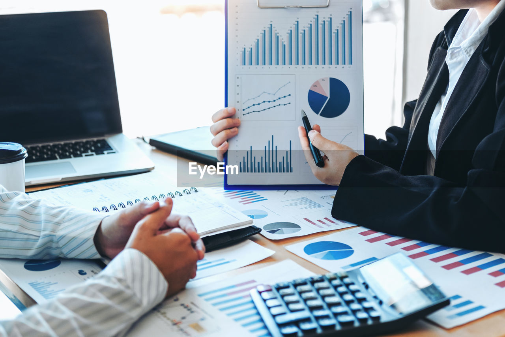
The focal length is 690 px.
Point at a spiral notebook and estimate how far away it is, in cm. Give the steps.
Location: (149, 189)
Opposite edges: (31, 192), (251, 218)
Span in the image = sqrt((251 - 31)^2 + (218 - 192)^2) = 222 px
Real span: about 29.8 cm
Distance = focal length * real span / span in the image = 690 * 29.8 / 222 = 92.6 cm
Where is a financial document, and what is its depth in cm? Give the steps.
Location: (284, 210)
Opposite edges: (207, 194), (354, 225)
Span in the image = sqrt((354 - 207)^2 + (225 - 194)^2) = 150 px
Real span: about 19.9 cm
Distance = focal length * real span / span in the image = 690 * 19.9 / 150 = 91.5 cm
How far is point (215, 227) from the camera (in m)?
0.82
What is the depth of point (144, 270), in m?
0.69
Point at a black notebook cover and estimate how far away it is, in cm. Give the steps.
Location: (187, 144)
Opposite edges: (150, 138), (215, 149)
Span in the image = sqrt((215 - 150)^2 + (149 - 138)^2) = 66 px
Real span: about 11.1 cm
Distance = focal length * real span / span in the image = 690 * 11.1 / 66 = 116.0 cm
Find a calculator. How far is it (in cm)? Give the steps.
Location: (350, 300)
Opposite edges: (258, 311), (440, 291)
Span in the image = sqrt((440 - 258)^2 + (311 - 291)^2) = 183 px
Real span: about 17.7 cm
Distance = focal length * real span / span in the image = 690 * 17.7 / 183 = 66.7 cm
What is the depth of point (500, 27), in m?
0.89
